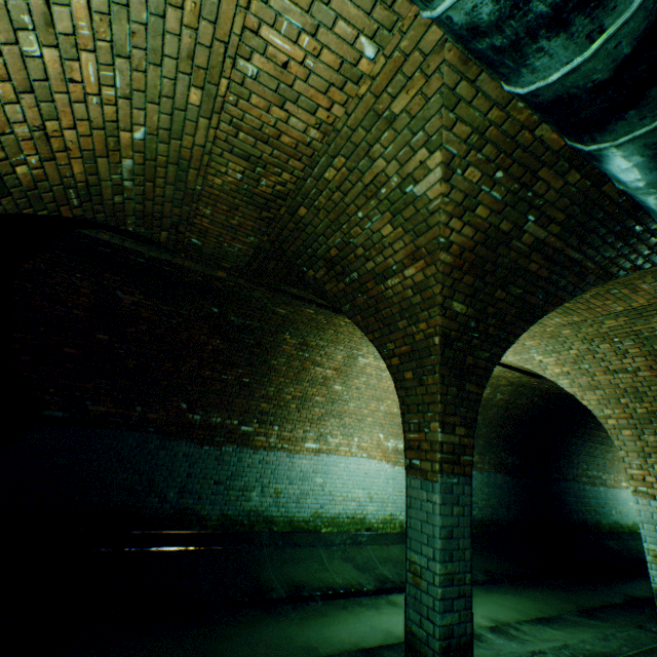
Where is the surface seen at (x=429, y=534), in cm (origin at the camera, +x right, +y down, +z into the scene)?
(94, 192, 306)

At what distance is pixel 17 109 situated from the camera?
212 cm

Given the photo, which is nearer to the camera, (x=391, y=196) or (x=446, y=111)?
(x=446, y=111)

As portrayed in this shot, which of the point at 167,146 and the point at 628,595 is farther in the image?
the point at 628,595

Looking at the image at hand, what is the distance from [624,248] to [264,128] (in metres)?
3.69

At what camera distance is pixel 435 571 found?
291 centimetres

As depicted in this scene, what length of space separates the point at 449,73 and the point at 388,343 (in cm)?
255

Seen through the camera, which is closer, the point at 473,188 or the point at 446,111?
the point at 446,111

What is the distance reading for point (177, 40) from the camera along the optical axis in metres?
2.08

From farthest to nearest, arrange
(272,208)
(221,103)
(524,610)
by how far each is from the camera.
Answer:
(524,610)
(272,208)
(221,103)

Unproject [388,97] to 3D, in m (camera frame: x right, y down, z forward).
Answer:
(0.42, -1.63, 2.31)

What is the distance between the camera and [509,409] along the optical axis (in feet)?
34.5

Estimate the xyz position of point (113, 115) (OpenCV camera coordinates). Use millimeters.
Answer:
(-1611, -1596, 2461)

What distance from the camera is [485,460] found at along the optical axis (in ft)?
34.3

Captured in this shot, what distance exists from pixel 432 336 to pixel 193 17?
3016 millimetres

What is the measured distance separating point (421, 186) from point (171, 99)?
2027 mm

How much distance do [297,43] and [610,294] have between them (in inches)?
191

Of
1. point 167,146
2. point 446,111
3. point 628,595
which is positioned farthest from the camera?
point 628,595

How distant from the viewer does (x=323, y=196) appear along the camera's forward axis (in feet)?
10.7

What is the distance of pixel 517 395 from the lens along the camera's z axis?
10.1 meters

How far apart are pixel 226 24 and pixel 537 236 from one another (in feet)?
9.77

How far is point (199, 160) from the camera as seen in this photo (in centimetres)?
307

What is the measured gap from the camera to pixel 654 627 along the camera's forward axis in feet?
16.2
